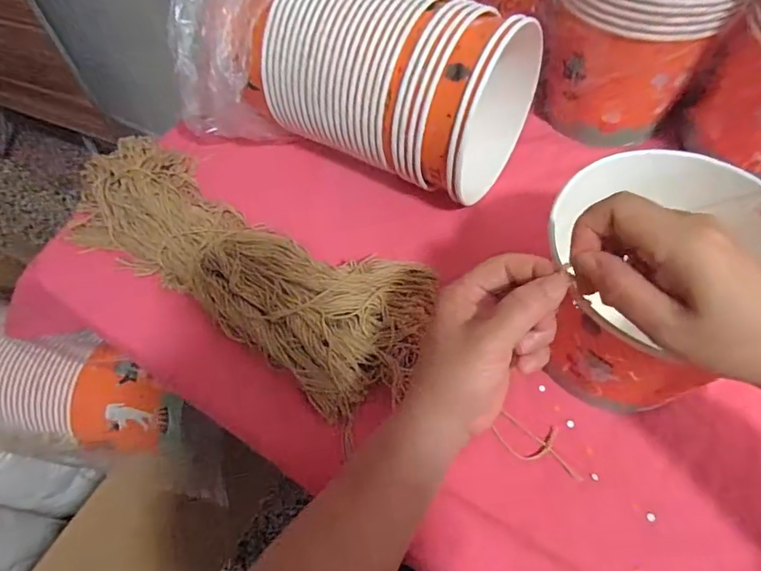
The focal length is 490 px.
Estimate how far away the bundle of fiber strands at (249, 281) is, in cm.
44.9
